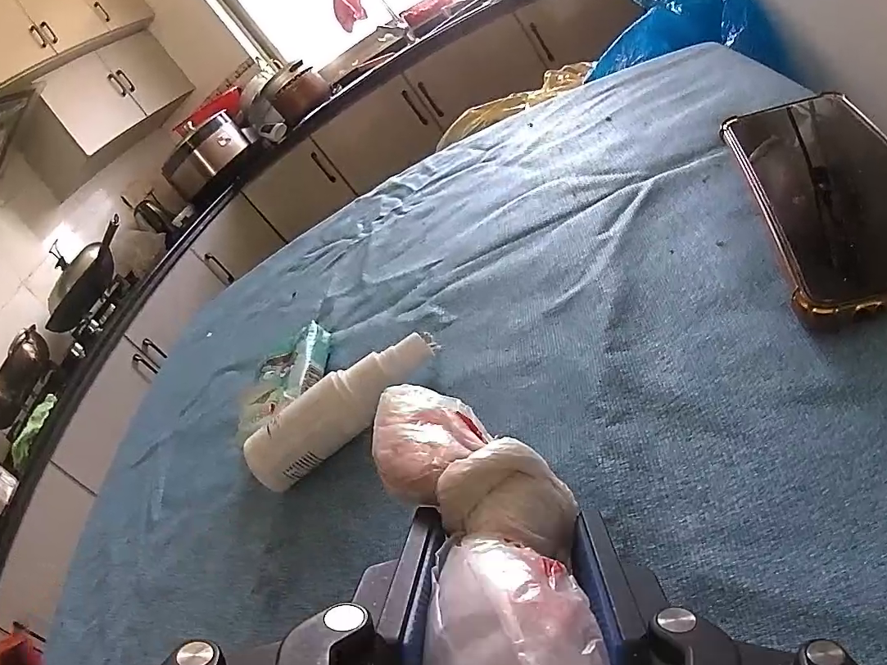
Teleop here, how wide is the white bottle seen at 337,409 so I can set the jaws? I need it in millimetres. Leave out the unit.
30
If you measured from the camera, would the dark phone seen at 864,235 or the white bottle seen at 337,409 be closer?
dark phone
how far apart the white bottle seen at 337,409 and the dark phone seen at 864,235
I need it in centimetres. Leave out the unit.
22.6
